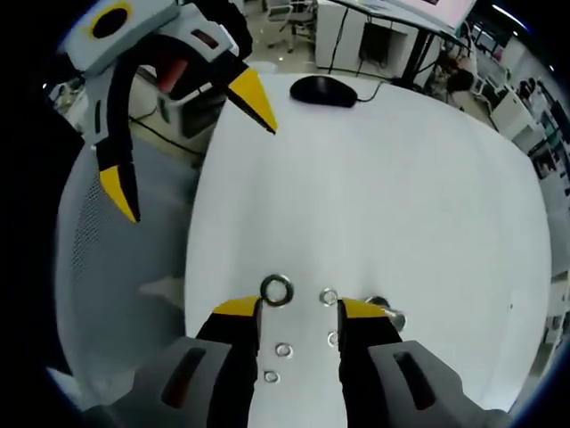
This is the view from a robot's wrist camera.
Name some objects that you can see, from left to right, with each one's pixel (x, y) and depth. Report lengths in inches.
- silver metal bolt: [269, 376], 6.3 in
- black metal ring: [281, 278], 7.7 in
- silver metal bolt: [285, 350], 6.8 in
- black computer mouse: [315, 89], 9.9 in
- silver metal bolt: [329, 297], 7.4 in
- silver metal bolt: [333, 336], 6.8 in
- silver metal bolt: [398, 318], 4.6 in

